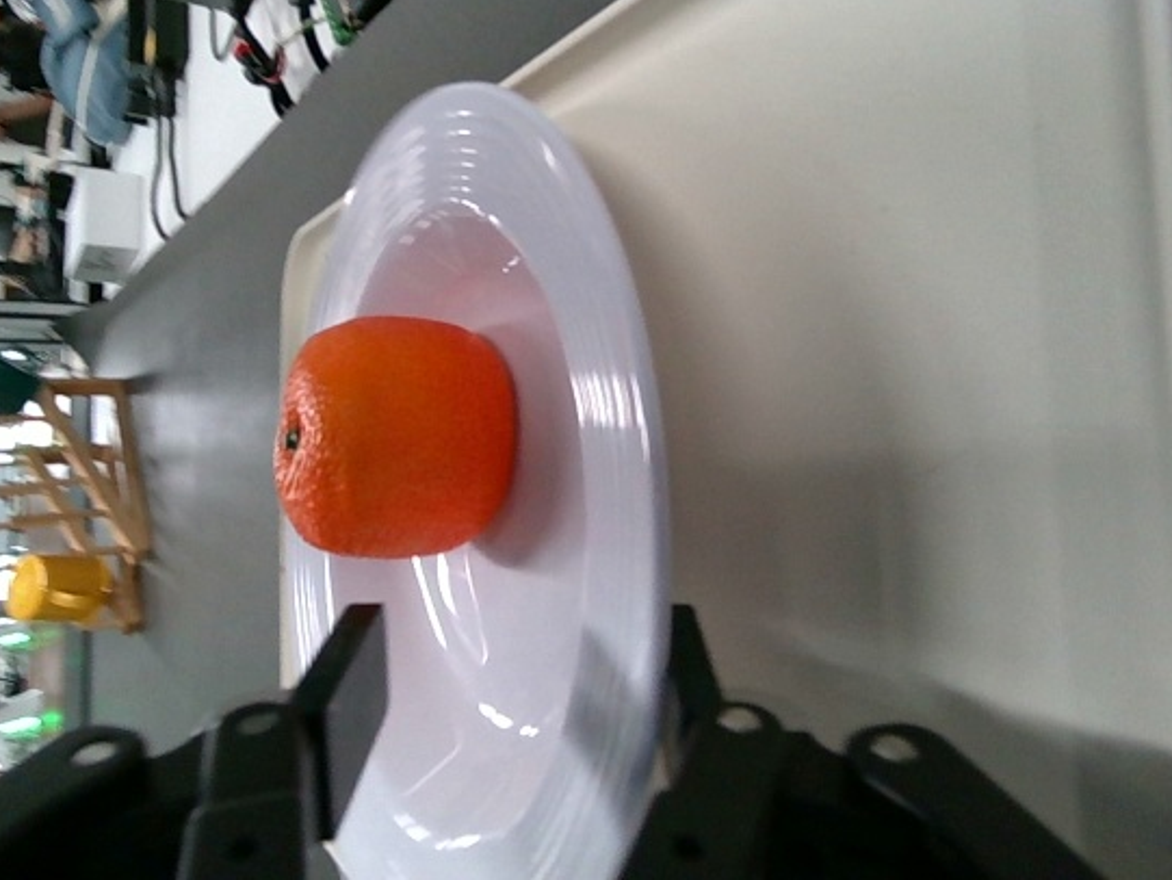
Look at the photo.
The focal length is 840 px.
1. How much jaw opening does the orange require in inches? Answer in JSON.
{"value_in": 2.6}
